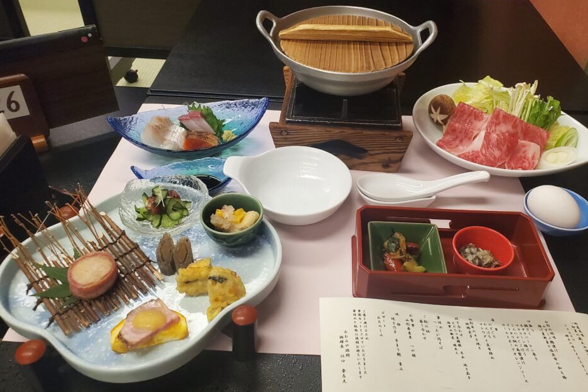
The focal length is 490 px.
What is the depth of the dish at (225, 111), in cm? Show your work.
Opposite edges: (108, 123), (268, 105)
Physical span across the line of sight ≈ 20.6 cm
Span in the image = √((268 - 108)² + (123 - 105)²) = 161 px
Distance = focal length · physical span / span in the image = 490 · 20.6 / 161 = 62.7 cm
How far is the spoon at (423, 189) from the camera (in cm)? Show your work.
Opposite edges: (356, 184), (487, 181)
Physical span across the line of sight ≈ 14.7 cm
Span in the image = √((487 - 356)² + (184 - 181)²) = 131 px
Distance = focal length · physical span / span in the image = 490 · 14.7 / 131 = 55.0 cm
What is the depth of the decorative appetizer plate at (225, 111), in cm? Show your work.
Opposite edges: (108, 123), (267, 106)
Physical span across the line of sight ≈ 20.6 cm
Span in the image = √((267 - 108)² + (123 - 106)²) = 160 px
Distance = focal length · physical span / span in the image = 490 · 20.6 / 160 = 63.1 cm
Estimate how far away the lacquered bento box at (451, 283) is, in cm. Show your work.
Opposite edges: (351, 253), (550, 262)
Physical span across the line of sight ≈ 19.7 cm
Span in the image = √((550 - 351)² + (262 - 253)²) = 199 px
Distance = focal length · physical span / span in the image = 490 · 19.7 / 199 = 48.5 cm
